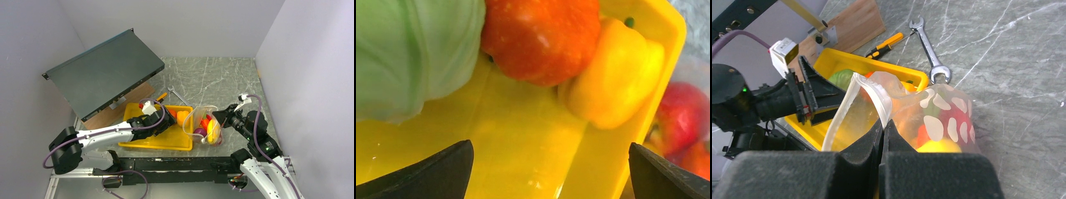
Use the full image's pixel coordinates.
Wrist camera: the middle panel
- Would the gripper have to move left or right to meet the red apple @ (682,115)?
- From the hand's current position, the red apple @ (682,115) is to the right.
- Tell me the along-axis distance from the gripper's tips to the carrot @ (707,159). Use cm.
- The fingertips would come level with the carrot @ (707,159) after a forward move of 4.9 centimeters.
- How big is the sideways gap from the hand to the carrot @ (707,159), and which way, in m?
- For the fingers to line up with the carrot @ (707,159), the hand should shift 0.141 meters right.
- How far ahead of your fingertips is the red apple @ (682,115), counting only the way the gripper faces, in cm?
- The gripper's remaining advance to be level with the red apple @ (682,115) is 9.0 centimeters.
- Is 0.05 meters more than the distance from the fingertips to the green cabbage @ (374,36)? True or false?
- False
